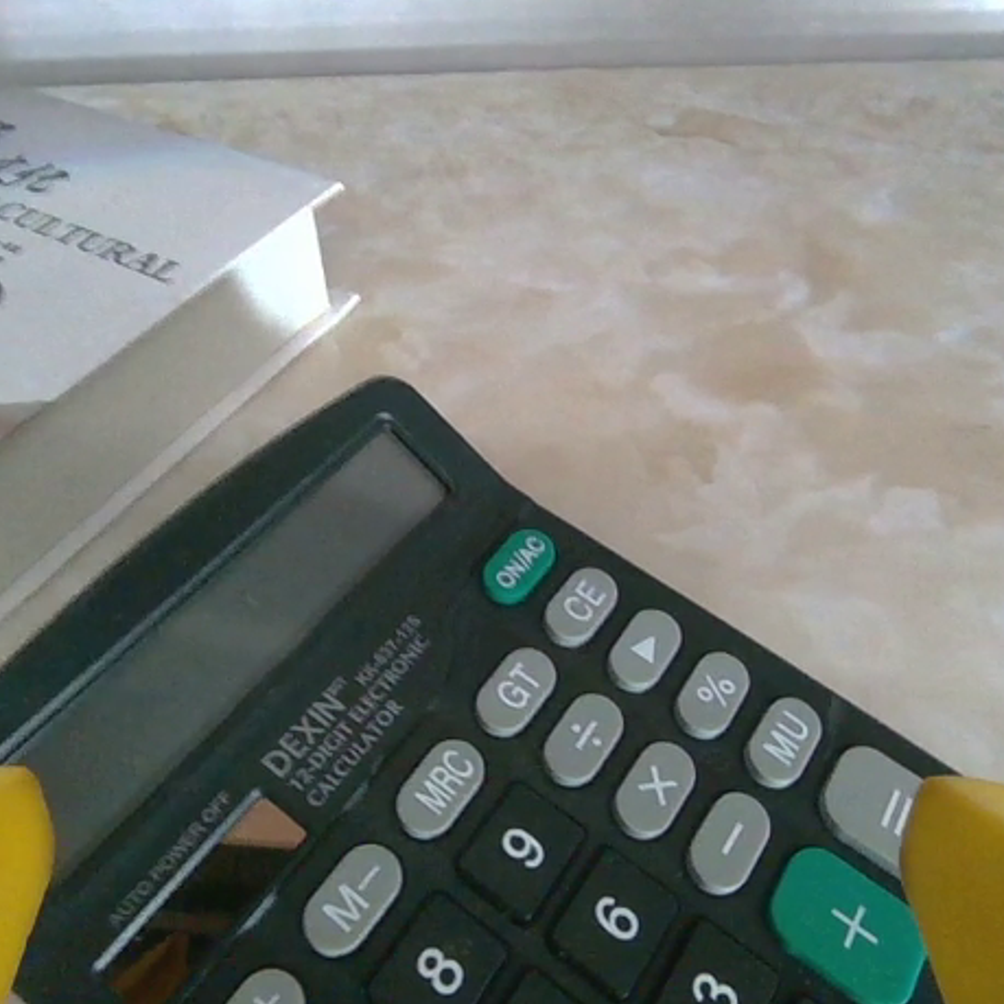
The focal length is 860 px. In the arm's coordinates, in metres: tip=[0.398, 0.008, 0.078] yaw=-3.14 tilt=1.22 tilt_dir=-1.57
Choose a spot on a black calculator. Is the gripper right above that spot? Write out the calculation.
Black calculator: pixel (502, 781)
Spot straight below the gripper: (472, 944)
Error right in the picture ≈ 0.005 m
Error up in the picture ≈ 0.024 m
Picture right, in the arm's axes = (cos(yaw), sin(yaw)) = (cos(-3.14), sin(-3.14)) = (-1.000, -0.002)
Picture up, in the arm's axes = (-sin(yaw), cos(yaw)) = (0.002, -1.000)
Move = error right * picture right + error up * picture up = 0.005 * (-1.000, -0.002) + 0.024 * (0.002, -1.000) = (-0.005, -0.024) m
Goal = tip + move = (0.398, 0.008) + (-0.005, -0.024) = (0.393, -0.016) m
Length of the move = sqrt((-0.005)^2 + (-0.024)^2) = 0.025 m
Lined up (within 0.02 m)? 0.025 >= 0.02, so no
